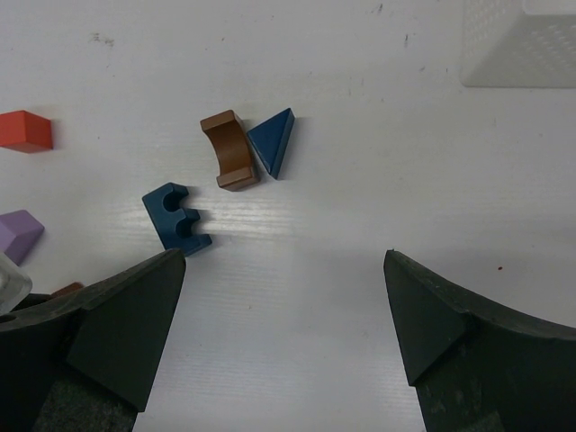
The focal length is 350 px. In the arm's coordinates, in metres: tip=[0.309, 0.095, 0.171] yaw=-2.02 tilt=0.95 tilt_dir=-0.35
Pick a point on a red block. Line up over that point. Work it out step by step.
Red block: pixel (25, 130)
Where the gripper would land: (316, 249)
Offset right in the picture ≈ -0.254 m
Offset up in the picture ≈ 0.103 m
Picture right, in the arm's axes = (cos(yaw), sin(yaw)) = (cos(-2.02), sin(-2.02)) = (-0.434, -0.901)
Picture up, in the arm's axes = (-sin(yaw), cos(yaw)) = (0.901, -0.434)
Move = offset right * picture right + offset up * picture up = -0.254 * (-0.434, -0.901) + 0.103 * (0.901, -0.434) = (0.203, 0.184) m
Goal = tip + move = (0.309, 0.095) + (0.203, 0.184) = (0.512, 0.279) m
Length of the move = sqrt(0.203^2 + 0.184^2) = 0.274 m
Lined up to begin with (within 0.02 m)? 0.274 >= 0.02, so no
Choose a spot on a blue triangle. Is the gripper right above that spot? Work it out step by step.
Blue triangle: pixel (275, 139)
Where the gripper would land: (316, 249)
Offset right in the picture ≈ -0.030 m
Offset up in the picture ≈ 0.087 m
Picture right, in the arm's axes = (cos(yaw), sin(yaw)) = (cos(-2.02), sin(-2.02)) = (-0.434, -0.901)
Picture up, in the arm's axes = (-sin(yaw), cos(yaw)) = (0.901, -0.434)
Move = offset right * picture right + offset up * picture up = -0.030 * (-0.434, -0.901) + 0.087 * (0.901, -0.434) = (0.091, -0.011) m
Goal = tip + move = (0.309, 0.095) + (0.091, -0.011) = (0.400, 0.084) m
Length of the move = sqrt(0.091^2 + (-0.011)^2) = 0.092 m
Lined up (within 0.02 m)? 0.092 >= 0.02, so no
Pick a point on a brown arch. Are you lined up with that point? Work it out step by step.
Brown arch: pixel (229, 151)
Where the gripper would land: (316, 249)
Offset right in the picture ≈ -0.072 m
Offset up in the picture ≈ 0.083 m
Picture right, in the arm's axes = (cos(yaw), sin(yaw)) = (cos(-2.02), sin(-2.02)) = (-0.434, -0.901)
Picture up, in the arm's axes = (-sin(yaw), cos(yaw)) = (0.901, -0.434)
Move = offset right * picture right + offset up * picture up = -0.072 * (-0.434, -0.901) + 0.083 * (0.901, -0.434) = (0.106, 0.029) m
Goal = tip + move = (0.309, 0.095) + (0.106, 0.029) = (0.415, 0.124) m
Length of the move = sqrt(0.106^2 + 0.029^2) = 0.110 m
Lined up (within 0.02 m)? 0.110 >= 0.02, so no
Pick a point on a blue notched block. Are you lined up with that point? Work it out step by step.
Blue notched block: pixel (176, 218)
Where the gripper would land: (316, 249)
Offset right in the picture ≈ -0.112 m
Offset up in the picture ≈ 0.025 m
Picture right, in the arm's axes = (cos(yaw), sin(yaw)) = (cos(-2.02), sin(-2.02)) = (-0.434, -0.901)
Picture up, in the arm's axes = (-sin(yaw), cos(yaw)) = (0.901, -0.434)
Move = offset right * picture right + offset up * picture up = -0.112 * (-0.434, -0.901) + 0.025 * (0.901, -0.434) = (0.071, 0.090) m
Goal = tip + move = (0.309, 0.095) + (0.071, 0.090) = (0.380, 0.185) m
Length of the move = sqrt(0.071^2 + 0.090^2) = 0.115 m
Lined up (within 0.02 m)? 0.115 >= 0.02, so no
